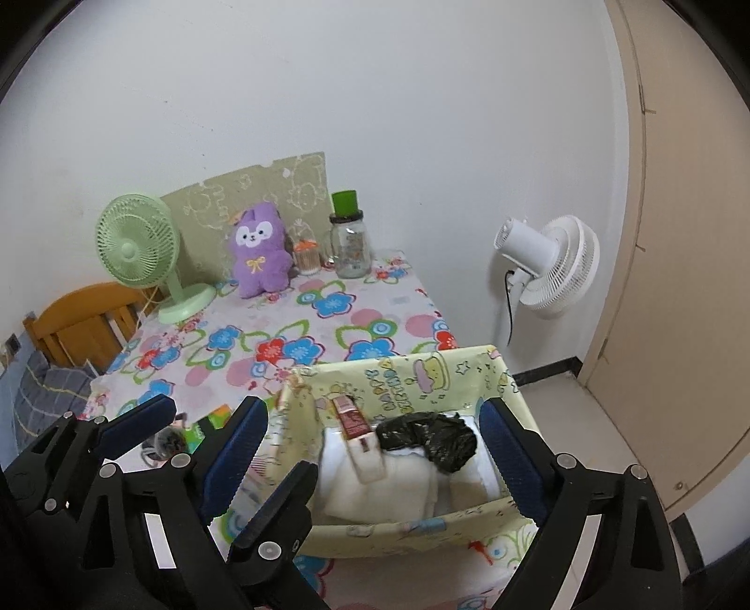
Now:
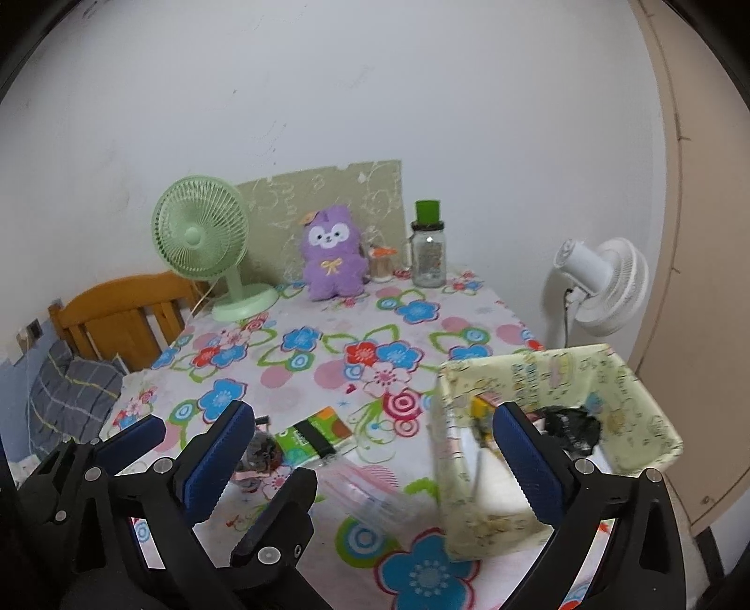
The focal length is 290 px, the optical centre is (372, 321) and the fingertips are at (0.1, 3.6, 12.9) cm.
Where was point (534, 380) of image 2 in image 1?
[398, 385]
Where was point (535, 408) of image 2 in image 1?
[402, 413]
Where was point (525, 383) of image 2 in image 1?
[386, 387]
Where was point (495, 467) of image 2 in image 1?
[349, 471]
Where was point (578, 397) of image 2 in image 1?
[463, 401]
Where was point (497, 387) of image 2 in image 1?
[355, 391]
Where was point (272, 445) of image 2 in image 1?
[176, 438]
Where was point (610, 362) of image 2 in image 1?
[494, 366]
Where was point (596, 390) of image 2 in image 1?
[483, 395]
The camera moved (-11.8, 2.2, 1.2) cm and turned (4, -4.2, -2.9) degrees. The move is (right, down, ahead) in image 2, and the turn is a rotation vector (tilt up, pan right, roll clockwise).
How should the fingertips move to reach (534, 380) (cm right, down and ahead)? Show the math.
Same point in image 1: (398, 385)
Lens distortion: too large to triangulate
Depth ≈ 24.7 cm
Right of the camera ≈ 15.8 cm
Down from the camera ≈ 5.7 cm
From the fingertips = (right, down, depth) − fingertips = (15.8, 5.7, 24.7) − (0.1, 3.6, 12.9) = (15.7, 2.1, 11.8) cm
Would the fingertips close on that exact spot? no
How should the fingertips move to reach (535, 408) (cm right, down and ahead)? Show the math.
Same point in image 1: (402, 413)
Lens distortion: too large to triangulate
Depth ≈ 26.1 cm
Right of the camera ≈ 17.2 cm
Down from the camera ≈ 9.1 cm
From the fingertips = (right, down, depth) − fingertips = (17.2, 9.1, 26.1) − (0.1, 3.6, 12.9) = (17.1, 5.5, 13.2) cm
Would the fingertips close on that exact spot? no
